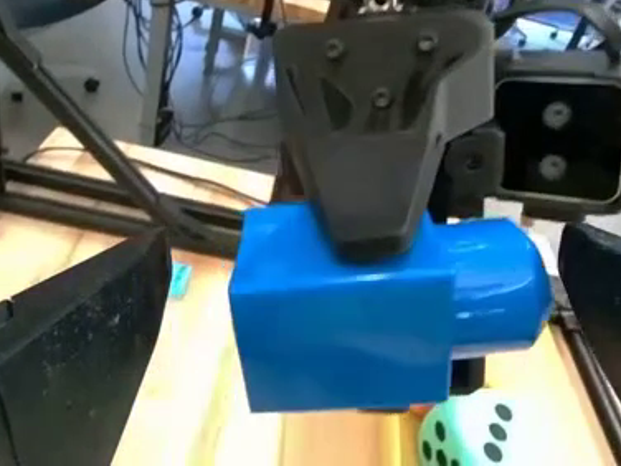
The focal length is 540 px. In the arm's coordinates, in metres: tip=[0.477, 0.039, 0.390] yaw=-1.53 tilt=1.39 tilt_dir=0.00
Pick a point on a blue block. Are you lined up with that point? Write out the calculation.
Blue block: pixel (379, 304)
Going straight down, the gripper lands at: (378, 256)
Error right in the image: about -0.003 m
Error up in the image: about -0.020 m
Image right, in the arm's axes = (cos(yaw), sin(yaw)) = (cos(-1.53), sin(-1.53)) = (0.041, -0.999)
Image up, in the arm's axes = (-sin(yaw), cos(yaw)) = (0.999, 0.041)
Move = error right * image right + error up * image up = -0.003 * (0.041, -0.999) + (-0.020) * (0.999, 0.041) = (-0.020, 0.002) m
Goal = tip + move = (0.477, 0.039) + (-0.020, 0.002) = (0.457, 0.041) m
Distance to move = sqrt((-0.020)^2 + 0.002^2) = 0.02010 m
Lined up (within 0.02 m)? 0.02010 >= 0.02, so no
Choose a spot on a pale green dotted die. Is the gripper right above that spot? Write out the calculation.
Pale green dotted die: pixel (473, 432)
Going straight down, the gripper lands at: (378, 256)
Error right in the image: about 0.181 m
Error up in the image: about 0.183 m, after correcting for the viewing angle (in raw pixels, the point is below the landing spot)
Image right, in the arm's axes = (cos(yaw), sin(yaw)) = (cos(-1.53), sin(-1.53)) = (0.041, -0.999)
Image up, in the arm's axes = (-sin(yaw), cos(yaw)) = (0.999, 0.041)
Move = error right * image right + error up * image up = 0.181 * (0.041, -0.999) + 0.183 * (0.999, 0.041) = (0.190, -0.173) m
Goal = tip + move = (0.477, 0.039) + (0.190, -0.173) = (0.667, -0.134) m
Distance to move = sqrt(0.190^2 + (-0.173)^2) = 0.257 m
Lined up (within 0.02 m)? 0.257 >= 0.02, so no
